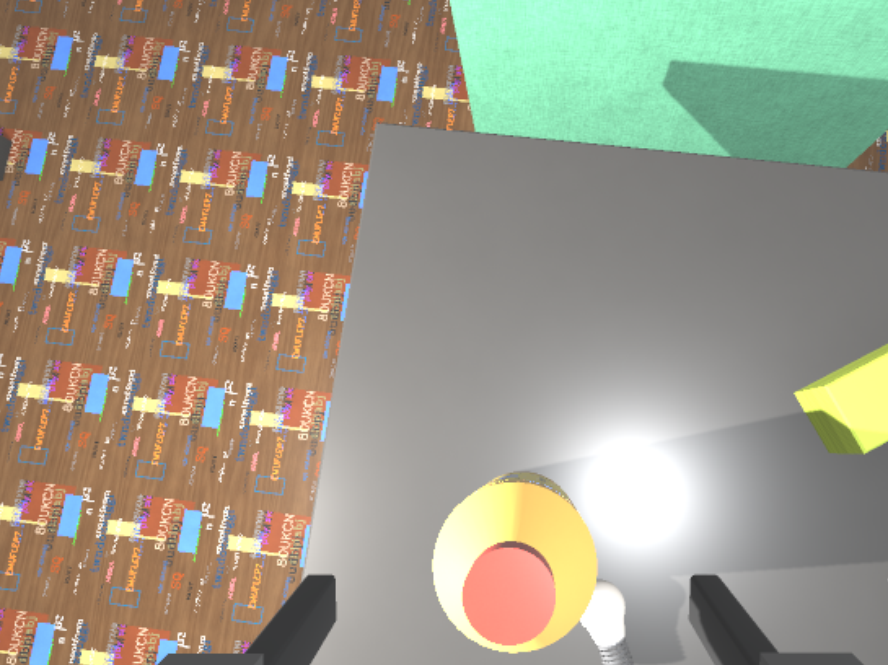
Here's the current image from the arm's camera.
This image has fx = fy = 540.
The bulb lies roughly 17.2 centimeters from the fingertips.
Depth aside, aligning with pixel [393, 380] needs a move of 7.5 centimeters left and 3.5 centimeters up.
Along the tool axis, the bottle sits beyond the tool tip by 3.1 centimeters.
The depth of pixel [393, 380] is 33.5 centimeters.
